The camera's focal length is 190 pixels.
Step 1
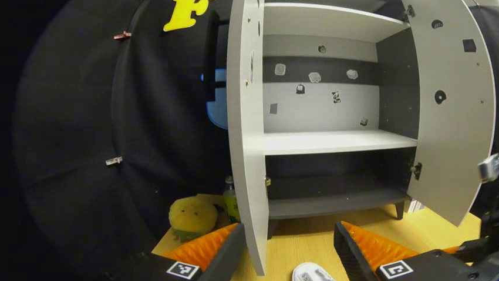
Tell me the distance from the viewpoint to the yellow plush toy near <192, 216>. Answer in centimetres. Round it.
51 cm

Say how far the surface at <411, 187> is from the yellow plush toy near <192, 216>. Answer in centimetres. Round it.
68 cm

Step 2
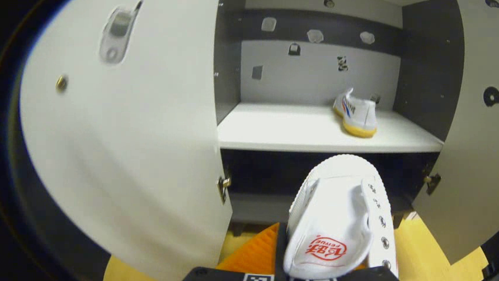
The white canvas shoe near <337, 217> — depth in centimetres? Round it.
10 cm

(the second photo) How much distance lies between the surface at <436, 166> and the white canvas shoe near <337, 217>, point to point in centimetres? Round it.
36 cm

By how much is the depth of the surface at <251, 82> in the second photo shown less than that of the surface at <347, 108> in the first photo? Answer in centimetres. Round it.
12 cm

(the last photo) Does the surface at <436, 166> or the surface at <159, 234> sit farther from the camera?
the surface at <436, 166>

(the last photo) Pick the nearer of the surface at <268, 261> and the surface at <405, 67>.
the surface at <268, 261>

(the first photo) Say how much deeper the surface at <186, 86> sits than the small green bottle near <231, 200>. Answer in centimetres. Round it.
17 cm

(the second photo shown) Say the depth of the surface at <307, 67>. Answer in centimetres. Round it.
48 cm

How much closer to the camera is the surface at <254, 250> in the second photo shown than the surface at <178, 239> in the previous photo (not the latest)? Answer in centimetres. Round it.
40 cm

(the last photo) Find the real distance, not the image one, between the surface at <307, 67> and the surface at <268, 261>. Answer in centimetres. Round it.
52 cm

